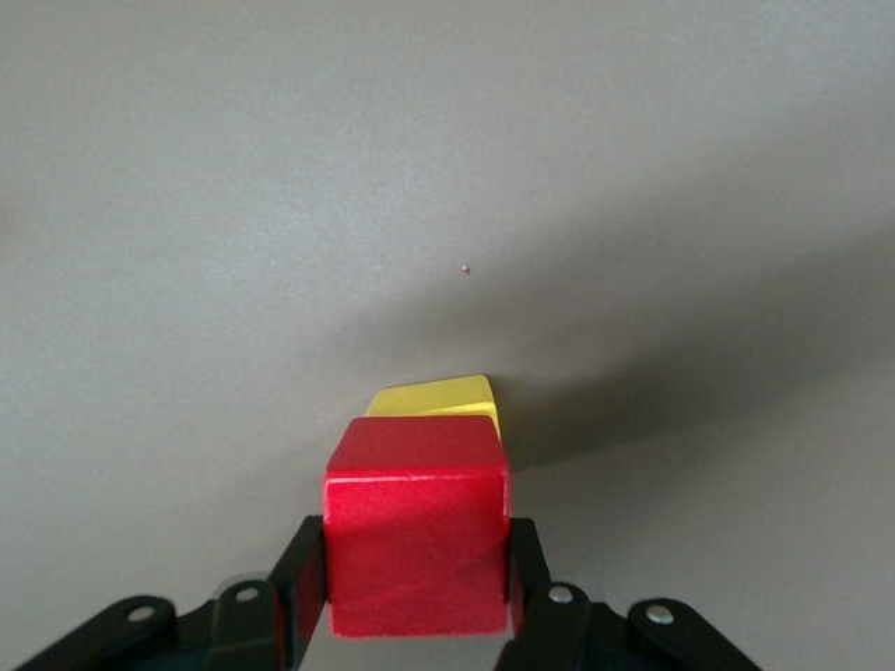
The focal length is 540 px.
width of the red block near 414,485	0.048 m
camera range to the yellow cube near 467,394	0.220 m
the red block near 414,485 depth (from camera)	0.139 m
